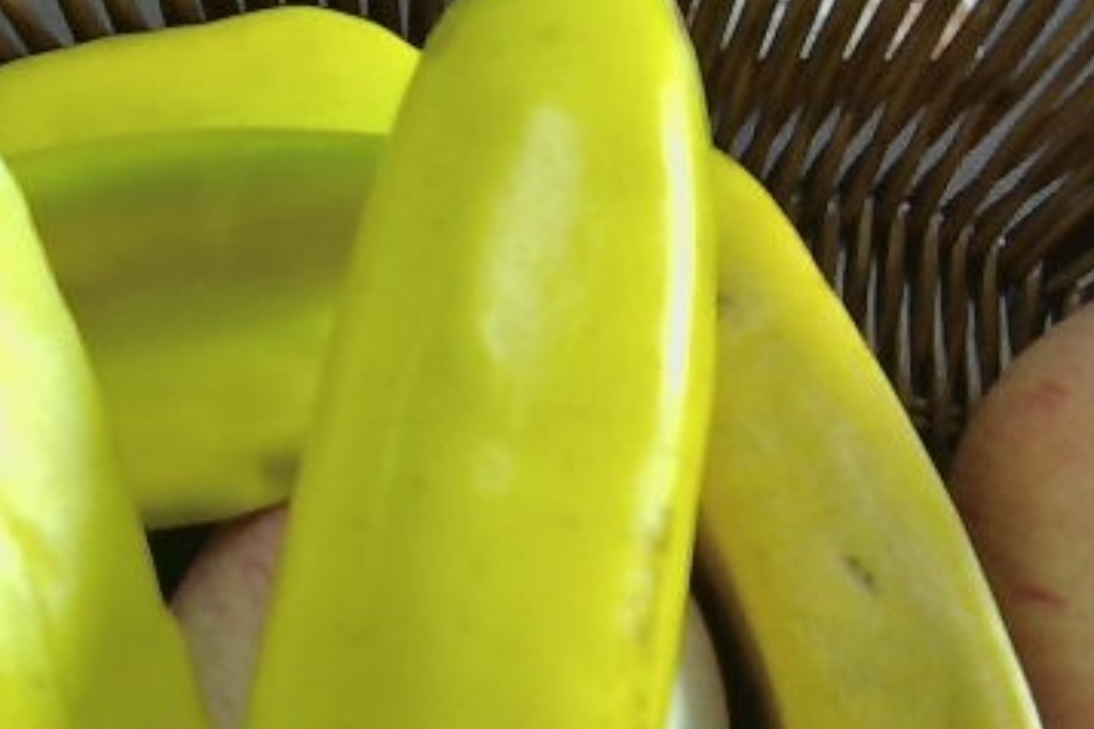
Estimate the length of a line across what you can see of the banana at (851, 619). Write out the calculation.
Real span ≈ 2.8 cm
Edge pixels: (742, 645), (984, 589)
Span in pixels = √((984 − 742)² + (645 − 589)²) = 248 px
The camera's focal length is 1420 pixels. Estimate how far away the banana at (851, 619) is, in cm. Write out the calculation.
Distance from the camera = focal length × real span ÷ span in pixels = 1420 × 2.8 ÷ 248 = 16.0 cm
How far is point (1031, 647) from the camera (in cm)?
17.2
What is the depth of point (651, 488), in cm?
12.5
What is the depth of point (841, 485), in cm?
17.4
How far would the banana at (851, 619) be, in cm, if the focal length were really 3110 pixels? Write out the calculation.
Distance from the camera = focal length × real span ÷ span in pixels = 3110 × 2.8 ÷ 248 = 35.1 cm
